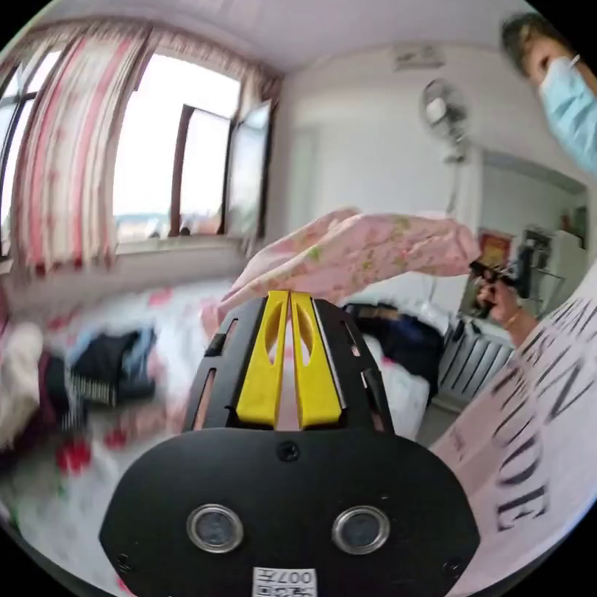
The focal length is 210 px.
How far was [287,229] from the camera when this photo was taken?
214.1 centimetres

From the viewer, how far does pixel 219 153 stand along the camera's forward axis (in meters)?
1.85

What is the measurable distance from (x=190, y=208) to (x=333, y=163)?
1499 mm

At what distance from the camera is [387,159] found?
4.546 feet

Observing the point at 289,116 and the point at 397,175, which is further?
the point at 289,116

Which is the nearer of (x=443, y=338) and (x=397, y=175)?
(x=443, y=338)

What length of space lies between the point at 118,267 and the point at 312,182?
6.247ft

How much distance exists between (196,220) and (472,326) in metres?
2.73

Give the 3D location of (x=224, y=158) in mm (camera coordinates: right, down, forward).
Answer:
(-835, -1579, 1923)

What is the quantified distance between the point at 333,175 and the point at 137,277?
196.1 cm

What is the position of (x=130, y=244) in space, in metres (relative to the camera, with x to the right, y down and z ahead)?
(-1.437, -0.448, 1.376)

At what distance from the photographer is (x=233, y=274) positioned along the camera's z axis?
2146 mm

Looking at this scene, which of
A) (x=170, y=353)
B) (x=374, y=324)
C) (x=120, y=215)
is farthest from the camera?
(x=120, y=215)

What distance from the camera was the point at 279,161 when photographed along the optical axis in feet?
6.58

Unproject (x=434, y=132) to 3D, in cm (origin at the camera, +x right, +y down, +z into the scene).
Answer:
(102.0, -120.3, 101.3)

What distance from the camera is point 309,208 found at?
1.94 meters

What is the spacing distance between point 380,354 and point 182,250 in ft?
5.83

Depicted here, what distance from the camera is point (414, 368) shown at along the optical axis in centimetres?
84.0

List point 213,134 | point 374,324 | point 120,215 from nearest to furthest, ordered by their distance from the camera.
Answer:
1. point 374,324
2. point 120,215
3. point 213,134

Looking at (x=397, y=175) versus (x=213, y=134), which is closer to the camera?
(x=397, y=175)

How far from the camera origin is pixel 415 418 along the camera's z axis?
580 mm

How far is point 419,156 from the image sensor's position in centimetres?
123.0

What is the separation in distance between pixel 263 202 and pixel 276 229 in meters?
0.45
